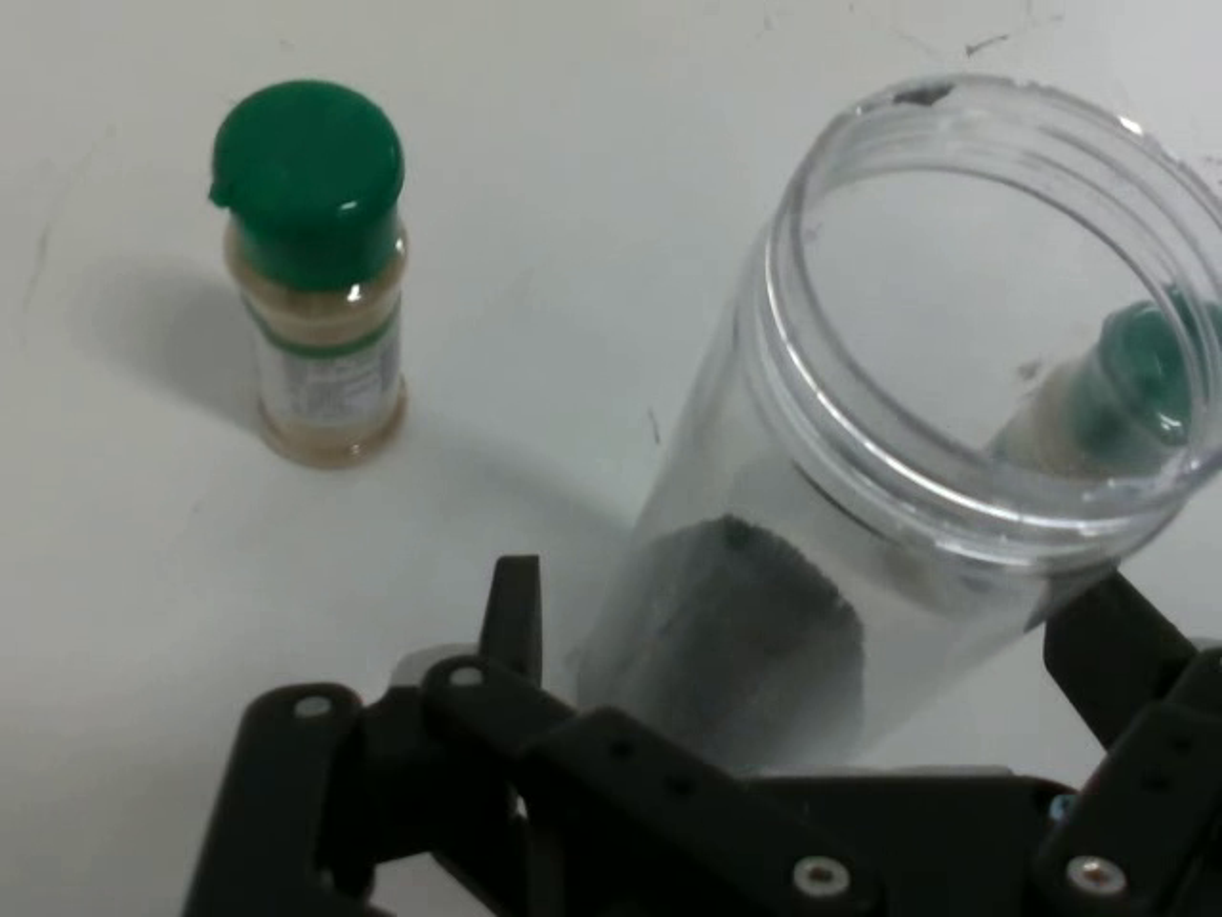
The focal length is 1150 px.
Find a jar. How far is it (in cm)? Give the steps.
Pixel: (308, 157)
Endpoints: (234, 276), (404, 271)
Span in the image = √((404 − 234)² + (276 − 271)²) = 170 px
Real span ≈ 3.5 cm
Distance from the camera = focal length × real span ÷ span in the image = 1150 × 3.5 ÷ 170 = 23.7 cm
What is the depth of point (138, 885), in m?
0.253
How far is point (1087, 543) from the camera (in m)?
0.137
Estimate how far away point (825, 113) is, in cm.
39.4
